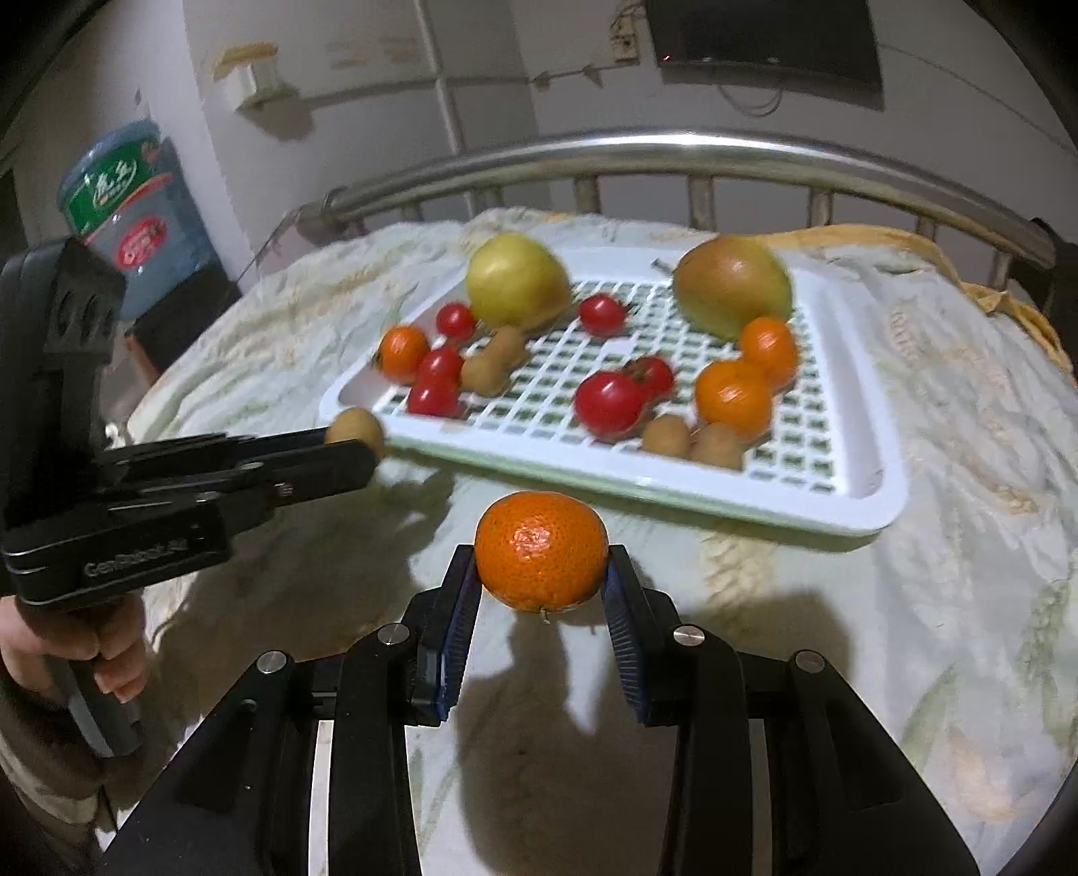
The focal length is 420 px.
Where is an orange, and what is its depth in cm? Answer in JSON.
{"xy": [540, 546], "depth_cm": 9.9}
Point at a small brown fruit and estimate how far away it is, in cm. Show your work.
Pixel: (664, 436)
Edges: (643, 431), (690, 438)
Apparent span = √((690 − 643)² + (438 − 431)²) = 48 px
True span ≈ 2.0 cm
Depth = focal length × true span ÷ apparent span = 420 × 2.0 ÷ 48 = 17.5 cm
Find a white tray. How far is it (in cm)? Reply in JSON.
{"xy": [829, 466], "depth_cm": 16.4}
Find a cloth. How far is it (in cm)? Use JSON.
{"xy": [518, 755], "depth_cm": 11.4}
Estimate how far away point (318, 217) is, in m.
0.578
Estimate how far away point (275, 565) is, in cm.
18.7
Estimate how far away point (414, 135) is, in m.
0.771
